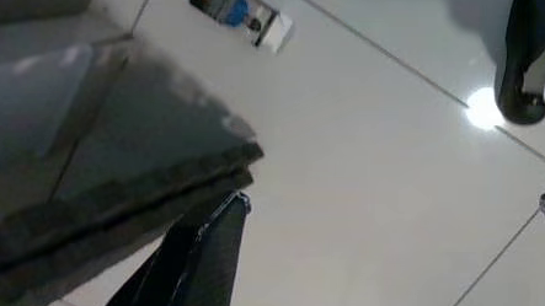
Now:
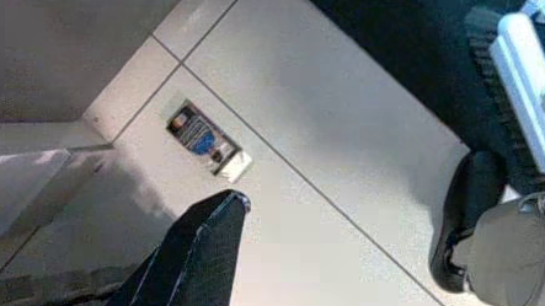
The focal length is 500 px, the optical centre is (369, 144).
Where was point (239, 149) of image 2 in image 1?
[277, 12]
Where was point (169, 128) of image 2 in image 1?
[192, 1]
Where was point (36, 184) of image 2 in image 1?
[68, 90]
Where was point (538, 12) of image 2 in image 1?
out of view
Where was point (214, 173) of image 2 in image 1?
[256, 45]
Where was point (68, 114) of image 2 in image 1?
[73, 7]
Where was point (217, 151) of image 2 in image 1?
[253, 19]
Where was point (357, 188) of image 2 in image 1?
[414, 33]
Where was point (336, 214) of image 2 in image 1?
[395, 65]
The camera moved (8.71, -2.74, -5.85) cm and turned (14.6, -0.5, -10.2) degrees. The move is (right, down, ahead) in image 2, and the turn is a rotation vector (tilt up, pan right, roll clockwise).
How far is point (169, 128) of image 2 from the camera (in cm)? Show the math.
Same point in image 1: (192, 1)
Lens distortion: small
With the camera's turn undone = (192, 1) rotated by (-14.6, 0.5, 10.2) degrees = (221, 105)
Parallax in x = 221 - 169 = 52 px
Pixels from centre = 221 - 369 = -148 px
Depth = (focal length * move right - pixels from centre * move ahead) / parallax = (500 * 8.71 - (-148) * (-5.85)) / 52 = (4355 - 865.8) / 52 = 3489.2 / 52 = 67.1 cm
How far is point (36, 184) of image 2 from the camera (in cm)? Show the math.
Same point in image 1: (68, 90)
Lens distortion: too large to triangulate
Estimated depth ~ 58.9 cm
